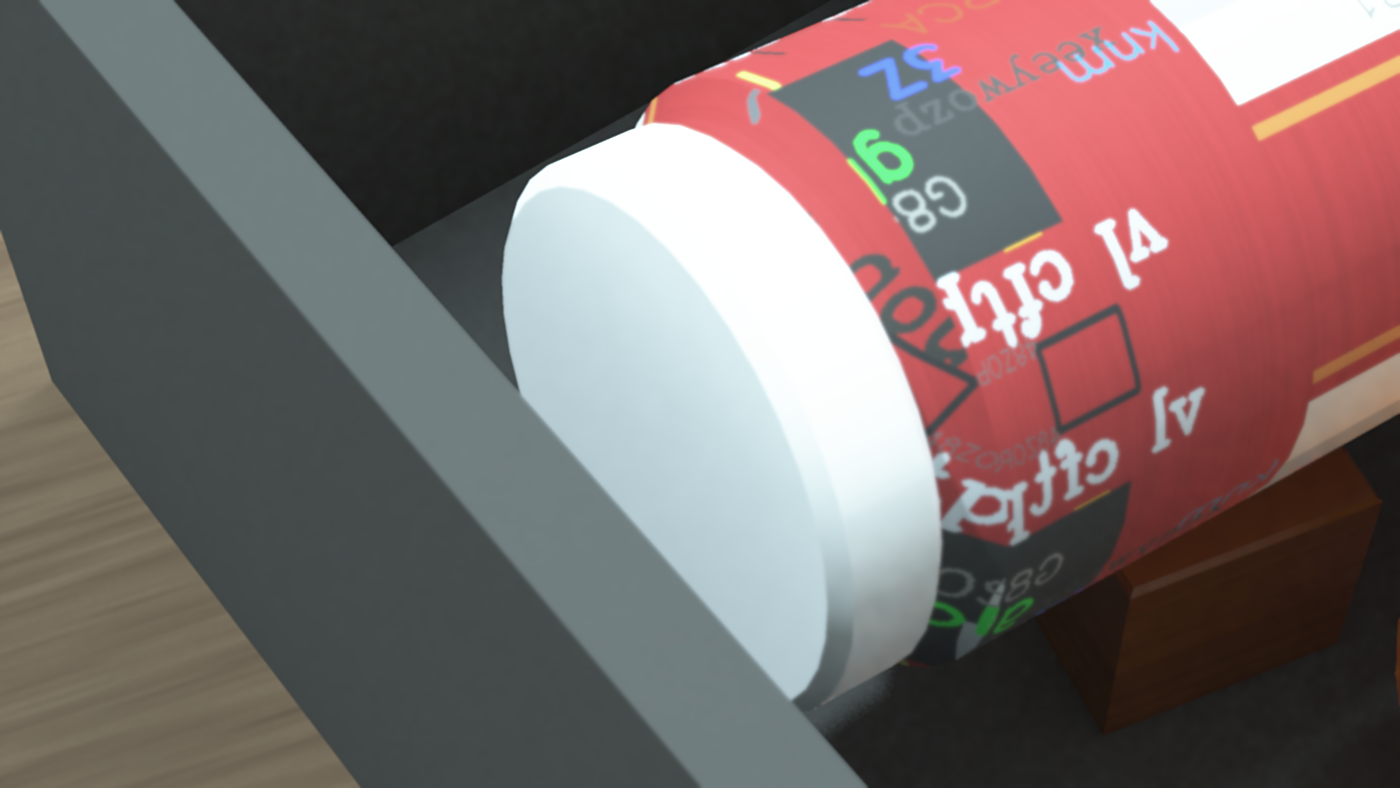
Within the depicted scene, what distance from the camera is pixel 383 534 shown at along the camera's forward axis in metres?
0.30

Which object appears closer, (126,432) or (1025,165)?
(1025,165)

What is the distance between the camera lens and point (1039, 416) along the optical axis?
0.29m

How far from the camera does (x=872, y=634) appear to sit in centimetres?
29.2

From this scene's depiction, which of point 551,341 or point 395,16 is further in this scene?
point 395,16

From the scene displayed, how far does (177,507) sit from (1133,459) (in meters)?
0.15

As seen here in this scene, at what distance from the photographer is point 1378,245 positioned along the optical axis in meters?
0.31

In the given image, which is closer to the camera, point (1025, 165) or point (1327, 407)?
point (1025, 165)

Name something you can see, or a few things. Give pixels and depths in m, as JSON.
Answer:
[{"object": "jar", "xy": [967, 305], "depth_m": 0.285}]

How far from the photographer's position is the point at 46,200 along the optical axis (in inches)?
14.05

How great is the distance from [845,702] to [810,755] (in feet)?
0.45

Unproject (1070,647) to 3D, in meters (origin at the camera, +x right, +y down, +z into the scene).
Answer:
(0.050, 0.034, 0.381)

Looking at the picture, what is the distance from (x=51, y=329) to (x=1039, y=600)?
164 mm

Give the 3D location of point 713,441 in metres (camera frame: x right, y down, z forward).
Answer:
(0.001, 0.005, 0.295)

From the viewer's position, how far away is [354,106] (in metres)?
0.41

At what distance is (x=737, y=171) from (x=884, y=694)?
0.383ft

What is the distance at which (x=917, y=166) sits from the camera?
0.949 feet

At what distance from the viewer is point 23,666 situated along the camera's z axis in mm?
394
